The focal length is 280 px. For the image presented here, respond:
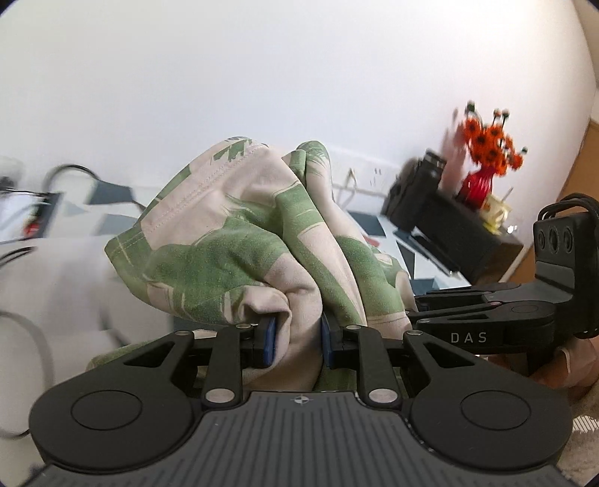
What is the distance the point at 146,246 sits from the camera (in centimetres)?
13.8

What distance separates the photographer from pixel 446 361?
0.075 metres

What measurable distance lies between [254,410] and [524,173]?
1.584 m

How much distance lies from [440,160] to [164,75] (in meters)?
0.700

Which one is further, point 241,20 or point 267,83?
point 267,83

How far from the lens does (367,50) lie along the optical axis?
506mm

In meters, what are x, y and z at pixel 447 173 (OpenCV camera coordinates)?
(0.510, -0.256, 0.840)

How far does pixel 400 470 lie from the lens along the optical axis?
0.118 ft

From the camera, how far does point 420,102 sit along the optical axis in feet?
2.082

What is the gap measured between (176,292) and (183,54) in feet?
1.630

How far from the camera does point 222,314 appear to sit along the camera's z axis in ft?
0.397

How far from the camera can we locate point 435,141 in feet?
2.412

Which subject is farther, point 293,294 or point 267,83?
point 267,83

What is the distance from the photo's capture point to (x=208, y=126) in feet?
1.670

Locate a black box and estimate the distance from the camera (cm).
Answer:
[442,213], 77.7 cm

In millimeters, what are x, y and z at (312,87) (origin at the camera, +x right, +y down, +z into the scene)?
(28, -346, 531)

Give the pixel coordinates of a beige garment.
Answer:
(232,239)

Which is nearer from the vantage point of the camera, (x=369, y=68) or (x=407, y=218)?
(x=369, y=68)

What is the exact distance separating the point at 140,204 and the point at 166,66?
276mm
